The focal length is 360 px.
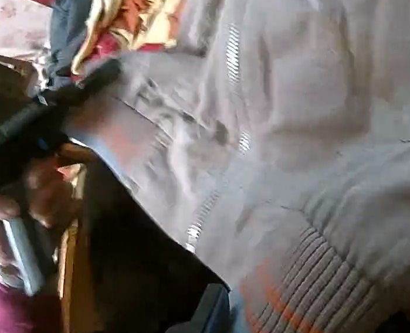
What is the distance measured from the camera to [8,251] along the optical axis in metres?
0.302

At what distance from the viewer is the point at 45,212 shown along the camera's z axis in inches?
12.00

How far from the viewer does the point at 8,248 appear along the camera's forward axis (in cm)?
30.2

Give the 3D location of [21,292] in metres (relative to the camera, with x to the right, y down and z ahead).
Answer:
(-0.197, 0.120, 0.323)

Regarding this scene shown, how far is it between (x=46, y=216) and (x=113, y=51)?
0.507m

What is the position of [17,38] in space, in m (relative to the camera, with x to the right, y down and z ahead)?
(-1.003, -0.660, 1.620)

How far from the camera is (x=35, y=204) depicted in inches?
11.89

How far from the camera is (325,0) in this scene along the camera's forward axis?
0.161 m

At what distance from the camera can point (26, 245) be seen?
29.7 cm

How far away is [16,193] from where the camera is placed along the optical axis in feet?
0.976

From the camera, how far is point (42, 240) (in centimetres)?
30.5

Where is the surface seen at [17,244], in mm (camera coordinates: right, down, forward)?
(-176, 64, 296)

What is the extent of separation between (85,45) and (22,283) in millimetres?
562

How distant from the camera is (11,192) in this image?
0.295m
